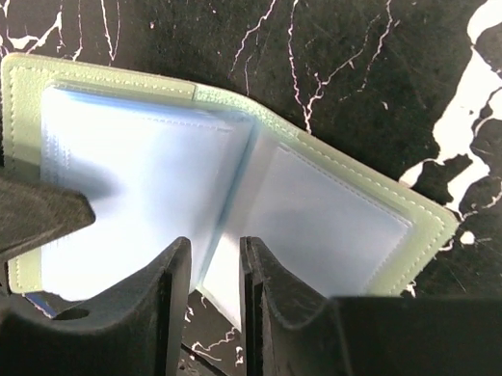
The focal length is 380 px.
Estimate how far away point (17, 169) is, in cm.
12.3
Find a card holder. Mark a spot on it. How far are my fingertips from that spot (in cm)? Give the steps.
Where the fingertips would meet: at (214, 243), depth ≈ 14.9 cm
Card holder: at (330, 206), depth ≈ 13.9 cm
Forward = object depth − fingertip depth = 13.9 − 14.9 = -1.0 cm
Right of the fingertips ≈ 4.3 cm
Down from the fingertips ≈ -1.4 cm
Distance = √(forward² + right² + down²) = √((-1.0)² + 4.3² + (-1.4)²) = 4.6 cm
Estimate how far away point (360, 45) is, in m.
0.114
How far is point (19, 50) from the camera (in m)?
0.186
